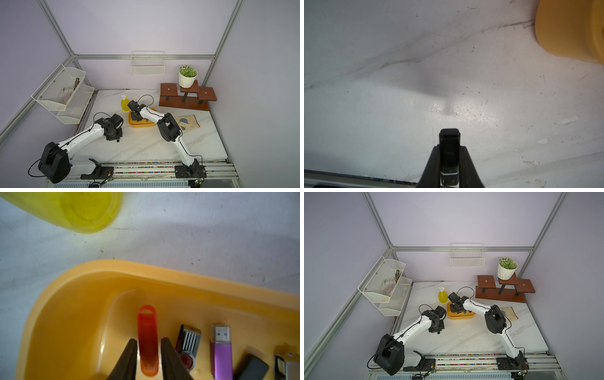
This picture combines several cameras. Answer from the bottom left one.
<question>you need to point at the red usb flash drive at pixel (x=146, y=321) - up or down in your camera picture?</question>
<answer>Go up.</answer>
